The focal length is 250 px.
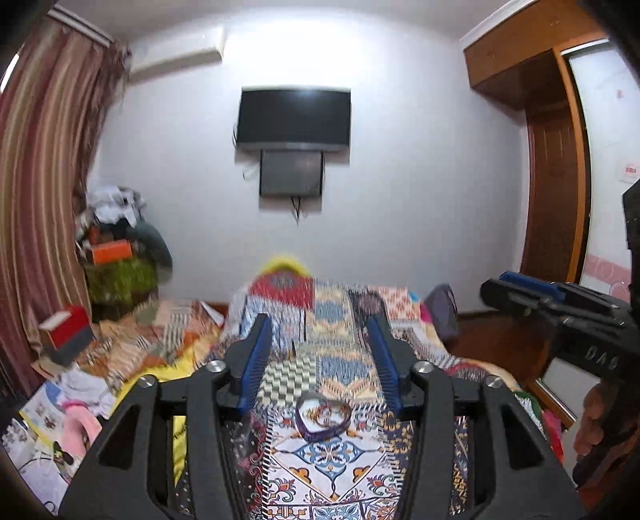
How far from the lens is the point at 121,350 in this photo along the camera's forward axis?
24.10 inches

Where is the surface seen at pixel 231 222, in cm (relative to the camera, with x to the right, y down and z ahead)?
(-59.2, -23.5, 154.4)

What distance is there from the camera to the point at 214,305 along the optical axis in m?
1.046

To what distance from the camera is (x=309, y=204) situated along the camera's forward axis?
5.099ft

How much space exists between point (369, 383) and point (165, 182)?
1743 mm

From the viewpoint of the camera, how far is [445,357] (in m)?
0.617

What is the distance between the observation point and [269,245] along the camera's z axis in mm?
1601

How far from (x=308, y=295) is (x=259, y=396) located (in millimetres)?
540

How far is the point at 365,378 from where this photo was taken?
1.522 ft

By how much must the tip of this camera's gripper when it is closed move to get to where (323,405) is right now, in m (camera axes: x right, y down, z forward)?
(0.003, 0.232, 0.257)

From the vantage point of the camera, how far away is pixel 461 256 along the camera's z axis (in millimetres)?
1712

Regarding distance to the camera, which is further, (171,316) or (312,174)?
(312,174)

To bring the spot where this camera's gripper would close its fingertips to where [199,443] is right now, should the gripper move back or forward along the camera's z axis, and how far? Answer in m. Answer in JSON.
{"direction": "back", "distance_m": 0.092}

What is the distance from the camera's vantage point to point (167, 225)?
1502 mm

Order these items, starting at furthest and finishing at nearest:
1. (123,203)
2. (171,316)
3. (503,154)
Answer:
(503,154)
(123,203)
(171,316)

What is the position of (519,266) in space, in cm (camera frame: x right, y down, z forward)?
(180.4, 8.1, 169.5)

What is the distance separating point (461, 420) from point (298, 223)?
141.9 cm

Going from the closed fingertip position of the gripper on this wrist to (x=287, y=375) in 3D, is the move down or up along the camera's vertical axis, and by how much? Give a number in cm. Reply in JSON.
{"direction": "down", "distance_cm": 20.4}

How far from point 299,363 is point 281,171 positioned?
1204mm

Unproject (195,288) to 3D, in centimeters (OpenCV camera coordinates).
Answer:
(-92.7, 22.4, 163.0)

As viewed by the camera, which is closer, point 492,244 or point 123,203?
point 123,203

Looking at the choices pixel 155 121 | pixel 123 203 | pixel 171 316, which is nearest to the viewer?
pixel 171 316

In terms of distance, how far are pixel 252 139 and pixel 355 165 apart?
0.682 m

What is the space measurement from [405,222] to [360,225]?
0.319 m

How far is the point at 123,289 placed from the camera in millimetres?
1128

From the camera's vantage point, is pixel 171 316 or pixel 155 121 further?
pixel 155 121

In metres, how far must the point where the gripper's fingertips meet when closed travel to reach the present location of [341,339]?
0.668
